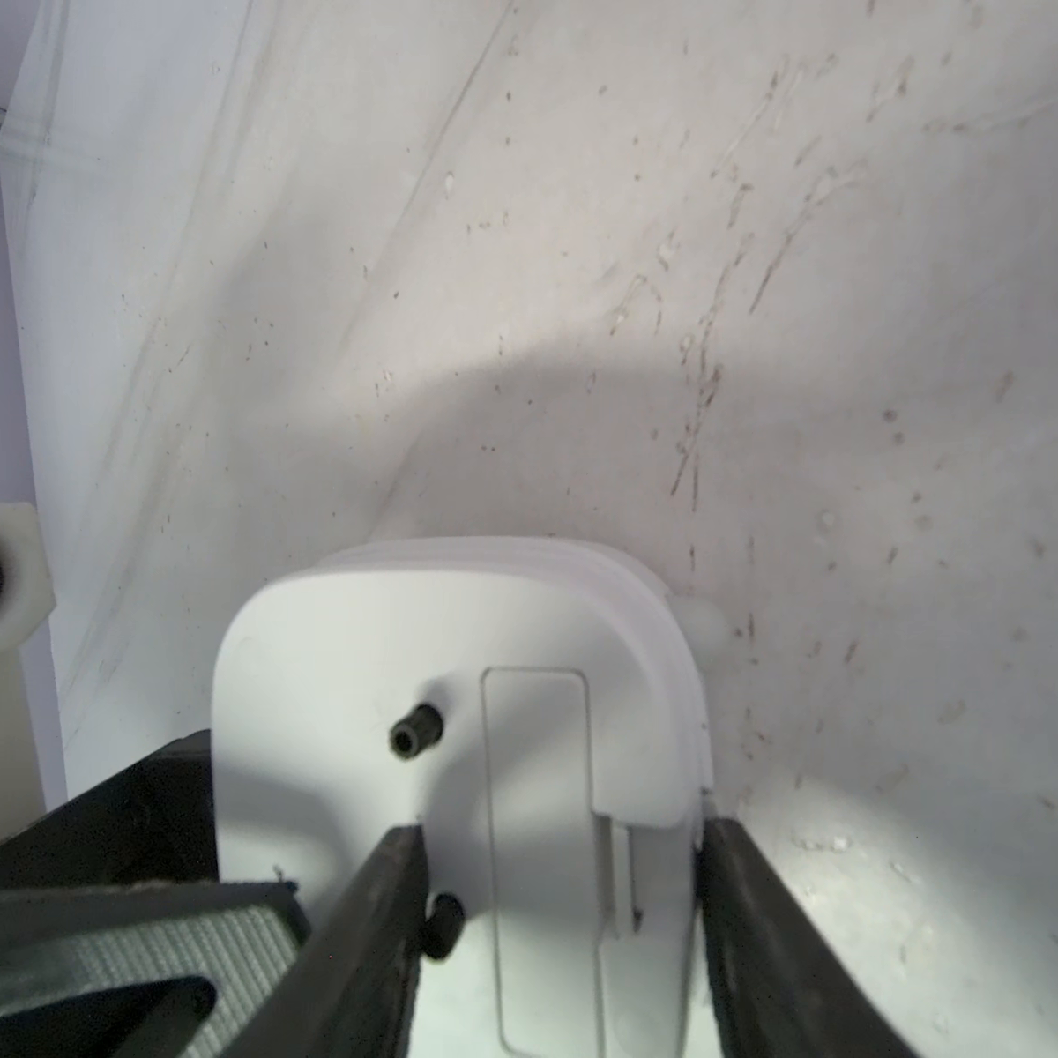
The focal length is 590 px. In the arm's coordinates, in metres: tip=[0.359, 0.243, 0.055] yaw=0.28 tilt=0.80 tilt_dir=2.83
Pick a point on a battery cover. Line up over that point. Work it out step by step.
Battery cover: pixel (537, 779)
Where the gripper would land: (561, 854)
Error right in the picture ≈ 0.000 m
Error up in the picture ≈ 0.014 m
Picture right, in the arm's axes = (cos(yaw), sin(yaw)) = (cos(0.28), sin(0.28)) = (0.961, 0.276)
Picture up, in the arm's axes = (-sin(yaw), cos(yaw)) = (-0.276, 0.961)
Move = error right × picture right + error up × picture up = 0.000 × (0.961, 0.276) + 0.014 × (-0.276, 0.961) = (-0.004, 0.013) m
New position = tip + move = (0.359, 0.243) + (-0.004, 0.013) = (0.355, 0.256) m
Distance to move = √((-0.004)² + 0.013²) = 0.014 m
Lined up to begin with (within 0.02 m)? 0.014 < 0.02, so yes
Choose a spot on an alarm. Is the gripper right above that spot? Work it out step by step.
Alarm: pixel (343, 696)
Where the gripper would land: (561, 854)
Error right in the picture ≈ -0.034 m
Error up in the picture ≈ 0.021 m
Picture right, in the arm's axes = (cos(yaw), sin(yaw)) = (cos(0.28), sin(0.28)) = (0.961, 0.276)
Picture up, in the arm's axes = (-sin(yaw), cos(yaw)) = (-0.276, 0.961)
Move = error right × picture right + error up × picture up = -0.034 × (0.961, 0.276) + 0.021 × (-0.276, 0.961) = (-0.038, 0.011) m
New position = tip + move = (0.359, 0.243) + (-0.038, 0.011) = (0.321, 0.254) m
Distance to move = √((-0.038)² + 0.011²) = 0.040 m
Lined up (within 0.02 m)? 0.040 ≥ 0.02, so no
